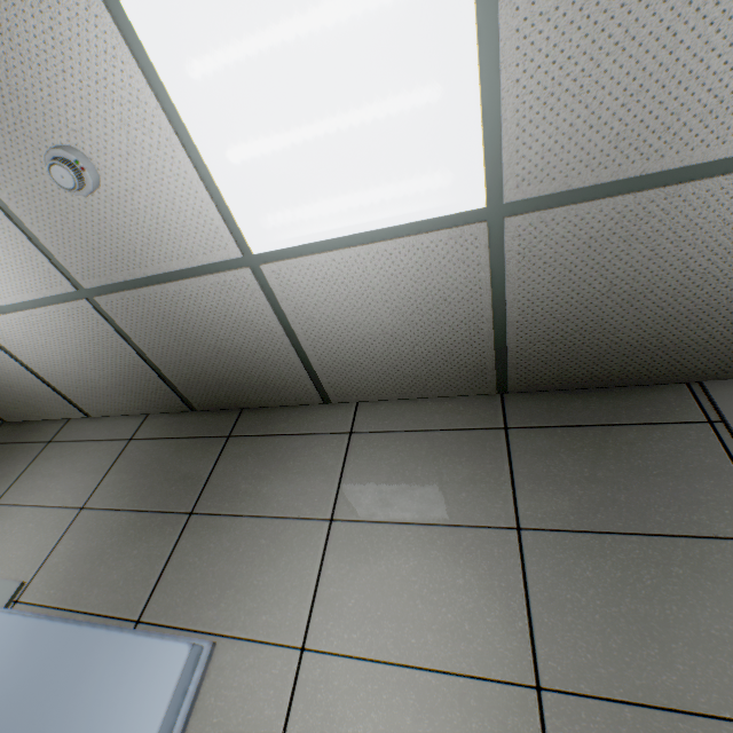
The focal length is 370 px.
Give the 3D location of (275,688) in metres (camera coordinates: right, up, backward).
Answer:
(-0.33, -1.16, -1.32)

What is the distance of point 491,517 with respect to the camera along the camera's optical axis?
5.01ft

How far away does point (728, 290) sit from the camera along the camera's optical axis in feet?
4.44

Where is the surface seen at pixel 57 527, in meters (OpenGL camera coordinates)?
(-1.81, -0.94, -2.15)

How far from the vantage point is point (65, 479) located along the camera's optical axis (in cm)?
243

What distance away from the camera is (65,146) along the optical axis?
1345 mm

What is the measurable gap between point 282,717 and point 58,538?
170 centimetres

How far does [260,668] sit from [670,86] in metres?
2.28

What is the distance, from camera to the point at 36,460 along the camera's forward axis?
2.66 m

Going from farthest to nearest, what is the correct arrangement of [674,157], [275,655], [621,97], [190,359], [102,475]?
[102,475], [190,359], [275,655], [674,157], [621,97]

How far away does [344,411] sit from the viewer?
218 centimetres

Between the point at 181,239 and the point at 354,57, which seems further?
the point at 181,239

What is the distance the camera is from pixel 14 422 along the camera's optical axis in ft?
10.3

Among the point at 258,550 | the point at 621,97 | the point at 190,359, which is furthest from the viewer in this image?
the point at 190,359

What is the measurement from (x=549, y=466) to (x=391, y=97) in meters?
1.53

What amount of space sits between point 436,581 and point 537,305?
1.18m

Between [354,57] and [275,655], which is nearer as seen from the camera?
[354,57]

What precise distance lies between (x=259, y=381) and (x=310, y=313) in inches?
26.6

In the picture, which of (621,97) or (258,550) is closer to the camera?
(621,97)

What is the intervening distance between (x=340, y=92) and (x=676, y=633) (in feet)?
6.42

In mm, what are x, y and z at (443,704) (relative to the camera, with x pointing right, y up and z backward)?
(246, -1079, -1168)

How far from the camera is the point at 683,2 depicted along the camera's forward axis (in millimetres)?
876

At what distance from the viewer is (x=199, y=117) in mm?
1217
